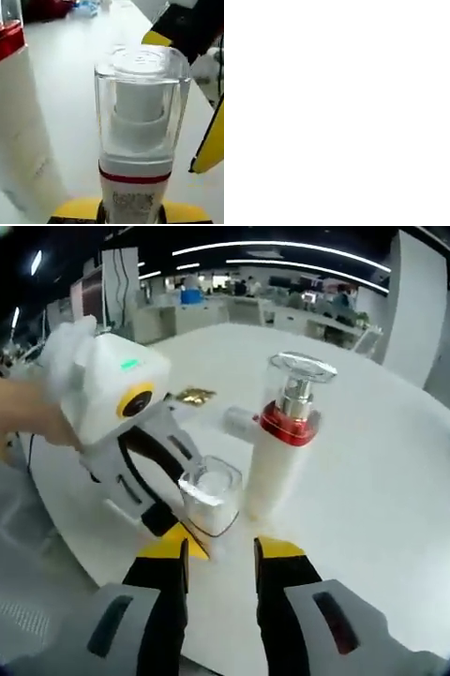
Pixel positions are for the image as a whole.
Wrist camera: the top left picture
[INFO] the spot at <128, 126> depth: 66 millimetres.
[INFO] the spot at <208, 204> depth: 139 millimetres.
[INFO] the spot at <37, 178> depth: 110 millimetres.
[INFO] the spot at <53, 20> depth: 741 millimetres.
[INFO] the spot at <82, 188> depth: 159 millimetres.
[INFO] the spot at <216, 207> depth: 136 millimetres.
